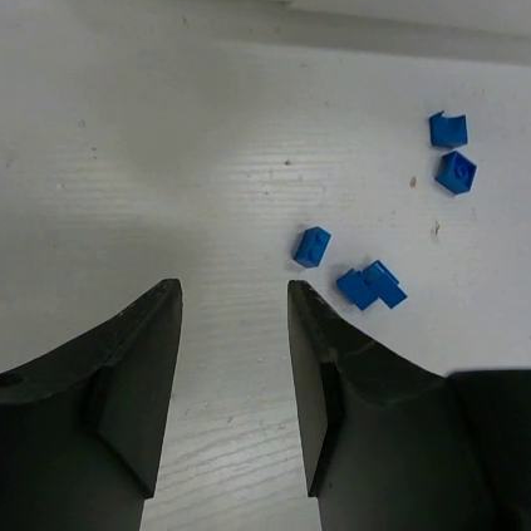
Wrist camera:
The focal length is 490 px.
> How far in front of the tool tip does the small blue brick at pixel column 309, row 255 sit along the tool axis, ignoring sideways offset?
[A] 2 cm
[B] 4 cm
B
> With respect to the gripper, is the small blue brick at pixel column 309, row 255 located on the left or on the right?
[A] right
[B] left
A
